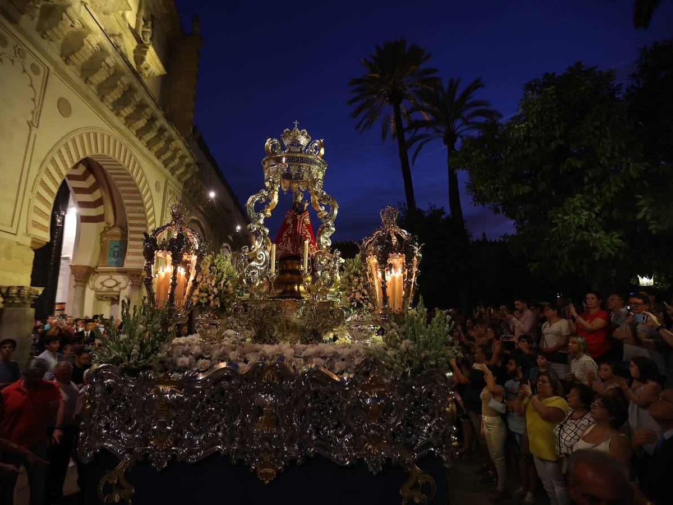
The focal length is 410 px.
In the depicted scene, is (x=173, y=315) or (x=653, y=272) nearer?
(x=173, y=315)

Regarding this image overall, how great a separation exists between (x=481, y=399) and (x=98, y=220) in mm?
10523

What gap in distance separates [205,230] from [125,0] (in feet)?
25.2

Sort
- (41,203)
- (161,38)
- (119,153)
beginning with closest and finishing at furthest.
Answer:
(41,203), (119,153), (161,38)

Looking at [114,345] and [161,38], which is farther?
[161,38]

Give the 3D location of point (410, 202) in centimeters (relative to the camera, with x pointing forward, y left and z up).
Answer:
(1928, -347, 233)

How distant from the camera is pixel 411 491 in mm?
3198

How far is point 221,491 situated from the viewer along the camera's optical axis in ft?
10.9

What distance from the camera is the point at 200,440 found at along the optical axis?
3.38m

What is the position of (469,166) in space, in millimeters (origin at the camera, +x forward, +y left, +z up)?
(11898, -3816, 2469)

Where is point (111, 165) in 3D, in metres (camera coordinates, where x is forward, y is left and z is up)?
(9.91, 5.53, 2.13)

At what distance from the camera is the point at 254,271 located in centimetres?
558

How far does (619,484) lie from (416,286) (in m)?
3.20

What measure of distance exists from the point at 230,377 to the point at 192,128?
41.4ft

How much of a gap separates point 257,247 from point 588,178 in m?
7.87

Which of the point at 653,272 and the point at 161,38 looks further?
the point at 161,38

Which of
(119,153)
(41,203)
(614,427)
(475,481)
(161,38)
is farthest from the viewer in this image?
(161,38)

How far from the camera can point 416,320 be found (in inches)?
152

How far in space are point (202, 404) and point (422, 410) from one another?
1.86m

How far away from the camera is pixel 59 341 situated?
18.5 ft

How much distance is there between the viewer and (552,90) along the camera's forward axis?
9774 mm

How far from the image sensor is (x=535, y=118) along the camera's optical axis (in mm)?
9953

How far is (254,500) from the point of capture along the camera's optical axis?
329 centimetres
